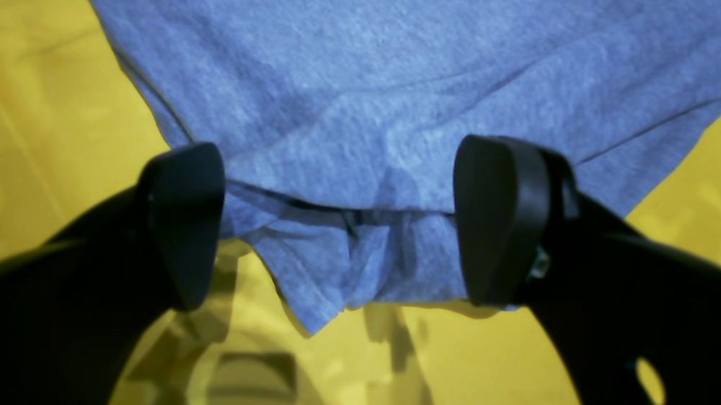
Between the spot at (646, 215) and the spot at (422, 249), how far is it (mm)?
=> 169 millimeters
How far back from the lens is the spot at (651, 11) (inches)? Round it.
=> 11 inches
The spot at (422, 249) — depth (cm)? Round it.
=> 19 centimeters
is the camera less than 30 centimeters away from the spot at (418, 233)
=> Yes
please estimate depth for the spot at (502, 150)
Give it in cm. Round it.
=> 8 centimeters
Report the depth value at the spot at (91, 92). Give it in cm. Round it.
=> 21 centimeters
